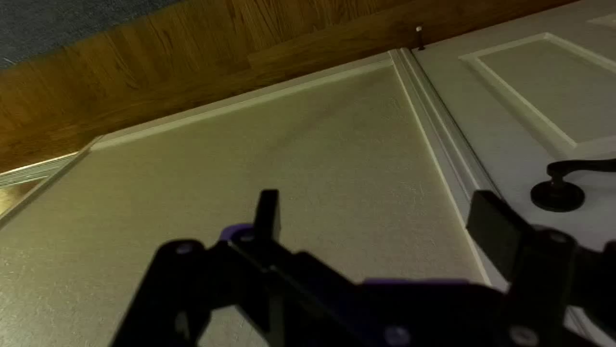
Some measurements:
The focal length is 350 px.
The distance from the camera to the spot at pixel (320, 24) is 119.0 centimeters.
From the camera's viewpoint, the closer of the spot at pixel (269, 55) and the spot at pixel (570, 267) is the spot at pixel (570, 267).
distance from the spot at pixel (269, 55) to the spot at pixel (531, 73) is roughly 81.4 centimeters
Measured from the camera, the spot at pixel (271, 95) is 121.3 centimeters away.
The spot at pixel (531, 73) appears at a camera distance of 82.4 centimeters.
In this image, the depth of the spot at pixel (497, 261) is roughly 13.8 centimeters.
